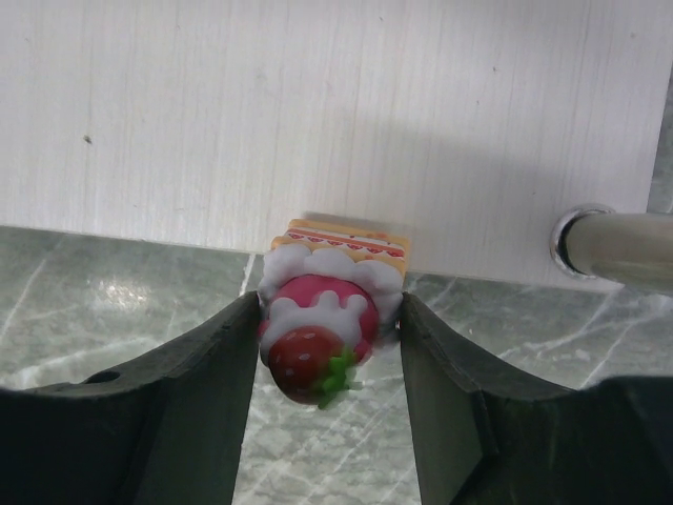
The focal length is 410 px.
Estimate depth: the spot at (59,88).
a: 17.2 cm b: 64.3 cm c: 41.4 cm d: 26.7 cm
a

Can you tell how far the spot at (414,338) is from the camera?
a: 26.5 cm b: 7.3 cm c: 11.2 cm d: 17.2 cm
c

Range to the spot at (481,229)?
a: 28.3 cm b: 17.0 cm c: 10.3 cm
b

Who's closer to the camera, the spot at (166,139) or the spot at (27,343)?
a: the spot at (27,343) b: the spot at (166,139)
b

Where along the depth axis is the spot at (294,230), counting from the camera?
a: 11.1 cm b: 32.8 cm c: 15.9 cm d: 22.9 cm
c

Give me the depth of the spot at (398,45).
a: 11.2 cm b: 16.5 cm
b

